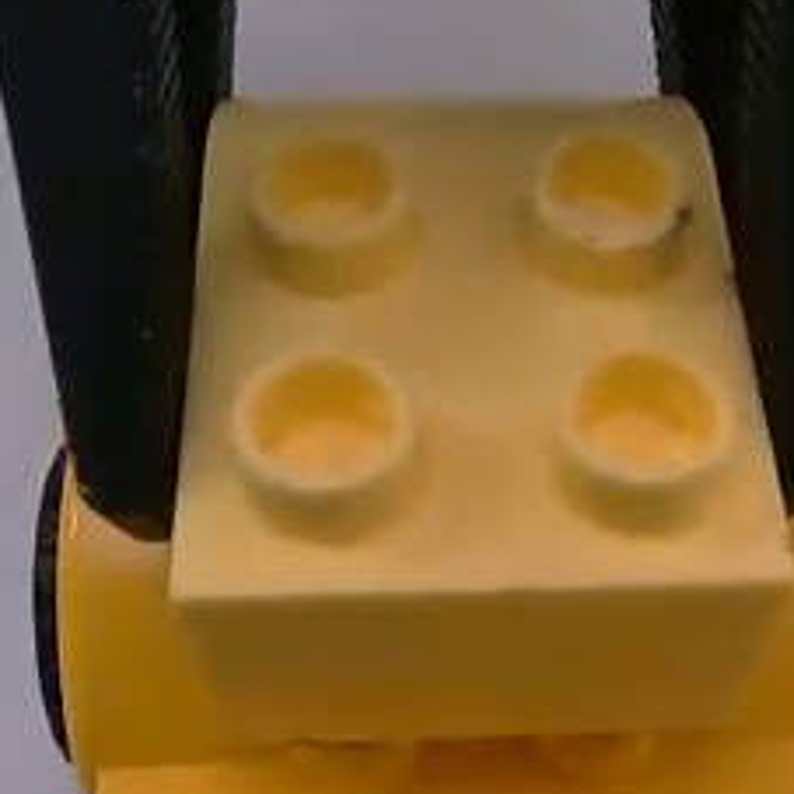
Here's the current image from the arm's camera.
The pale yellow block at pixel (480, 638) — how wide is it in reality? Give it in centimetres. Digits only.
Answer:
3.2
